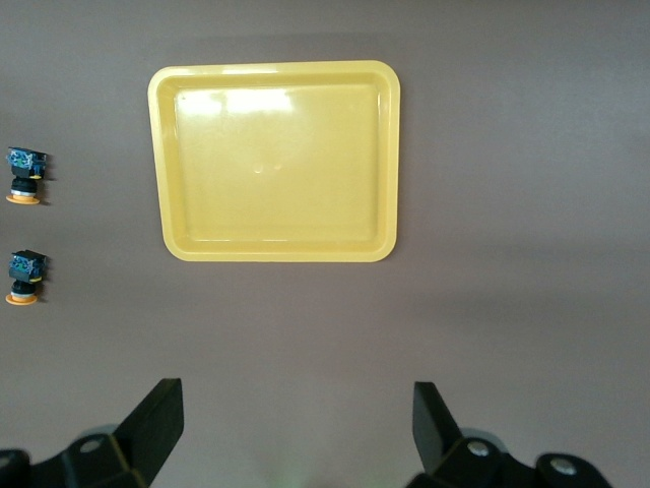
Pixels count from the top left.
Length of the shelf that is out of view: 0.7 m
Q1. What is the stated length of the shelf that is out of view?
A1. 0.7 m

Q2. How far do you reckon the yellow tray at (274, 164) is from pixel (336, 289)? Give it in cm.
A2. Approx. 20.4 centimeters

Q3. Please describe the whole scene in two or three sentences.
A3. A glossy yellow tray with rounded corners rests on a plain grey surface and reflects light near its top edge. Two similar small objects with blue, black and orange parts are at the left edge. Two black gripper fingers extend into view from the bottom corners.

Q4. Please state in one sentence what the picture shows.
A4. The picture shows an empty yellow tray on a grey surface, with two small blue, black and orange objects at the left and black gripper parts at the bottom.

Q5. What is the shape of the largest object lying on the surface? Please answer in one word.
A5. Rectangular

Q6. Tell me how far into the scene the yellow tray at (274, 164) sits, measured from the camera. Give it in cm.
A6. Approx. 55.5 centimeters

